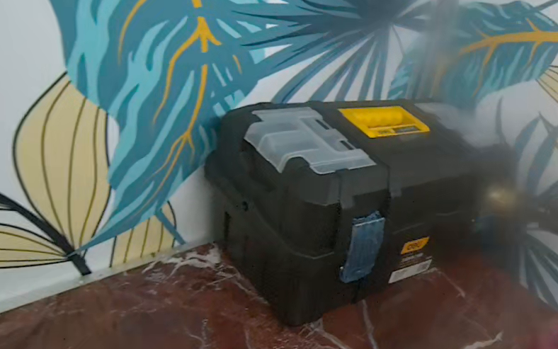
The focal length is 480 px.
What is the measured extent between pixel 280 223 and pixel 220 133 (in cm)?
13.6

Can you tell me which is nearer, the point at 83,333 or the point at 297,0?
the point at 83,333

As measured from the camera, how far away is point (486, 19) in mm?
741

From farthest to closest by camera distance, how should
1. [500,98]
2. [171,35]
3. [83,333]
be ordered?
[500,98], [171,35], [83,333]

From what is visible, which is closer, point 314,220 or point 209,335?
point 314,220

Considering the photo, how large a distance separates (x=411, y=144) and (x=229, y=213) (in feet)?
0.776

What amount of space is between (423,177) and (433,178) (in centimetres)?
1.7

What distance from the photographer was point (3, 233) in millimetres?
559

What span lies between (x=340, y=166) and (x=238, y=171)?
0.389ft

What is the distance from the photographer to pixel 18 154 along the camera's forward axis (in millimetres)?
535

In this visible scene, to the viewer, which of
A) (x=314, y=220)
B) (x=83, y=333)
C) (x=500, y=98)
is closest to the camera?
(x=314, y=220)

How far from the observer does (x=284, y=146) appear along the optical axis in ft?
1.720

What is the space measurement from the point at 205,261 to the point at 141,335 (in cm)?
12.6

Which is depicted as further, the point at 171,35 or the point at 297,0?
the point at 297,0

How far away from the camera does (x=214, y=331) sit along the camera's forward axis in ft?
1.806

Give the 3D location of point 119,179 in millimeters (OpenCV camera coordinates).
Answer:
(-161, 10, 605)

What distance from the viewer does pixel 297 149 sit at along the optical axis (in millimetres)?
525

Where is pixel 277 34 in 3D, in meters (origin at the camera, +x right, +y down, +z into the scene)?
(0.006, -0.160, 0.645)

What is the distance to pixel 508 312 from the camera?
62.9cm

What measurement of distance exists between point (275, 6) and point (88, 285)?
0.361 metres

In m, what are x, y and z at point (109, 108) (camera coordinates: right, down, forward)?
(-0.156, -0.057, 0.565)

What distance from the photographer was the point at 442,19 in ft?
2.608

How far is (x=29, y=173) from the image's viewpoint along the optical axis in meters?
0.549
